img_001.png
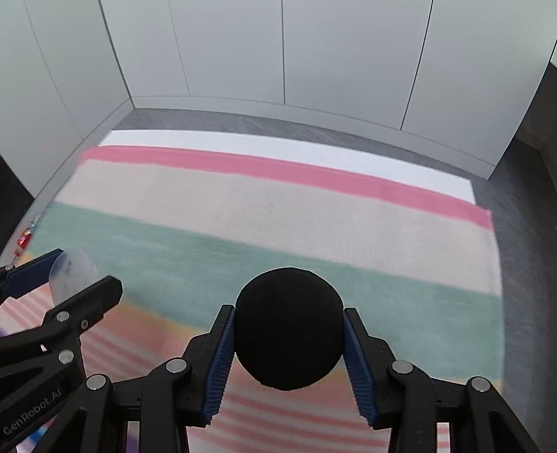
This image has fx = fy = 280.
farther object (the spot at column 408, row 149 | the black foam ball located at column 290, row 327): The spot at column 408, row 149.
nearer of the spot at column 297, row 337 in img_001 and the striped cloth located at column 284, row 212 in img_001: The spot at column 297, row 337 in img_001.
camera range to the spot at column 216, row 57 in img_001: 94.8 centimeters.
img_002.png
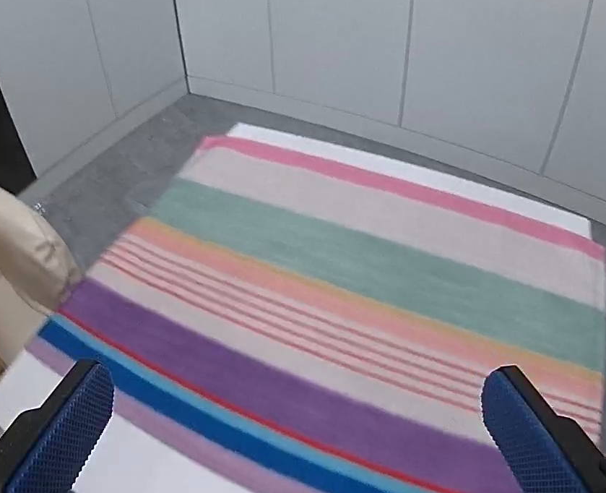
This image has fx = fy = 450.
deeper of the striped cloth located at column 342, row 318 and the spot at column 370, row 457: The striped cloth located at column 342, row 318.
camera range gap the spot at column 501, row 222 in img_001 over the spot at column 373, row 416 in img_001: 74.7 centimeters.
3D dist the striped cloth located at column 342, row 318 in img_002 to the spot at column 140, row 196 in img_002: 101.4 centimeters.
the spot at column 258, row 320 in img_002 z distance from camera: 42.7 centimeters.
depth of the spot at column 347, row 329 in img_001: 10.3 centimeters.
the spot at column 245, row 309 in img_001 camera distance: 11.4 centimeters.
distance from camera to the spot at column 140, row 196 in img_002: 126.8 centimeters.
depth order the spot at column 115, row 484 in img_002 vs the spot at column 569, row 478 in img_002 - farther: The spot at column 115, row 484 in img_002.
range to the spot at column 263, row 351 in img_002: 40.3 centimeters.
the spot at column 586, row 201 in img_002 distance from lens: 114.1 centimeters.
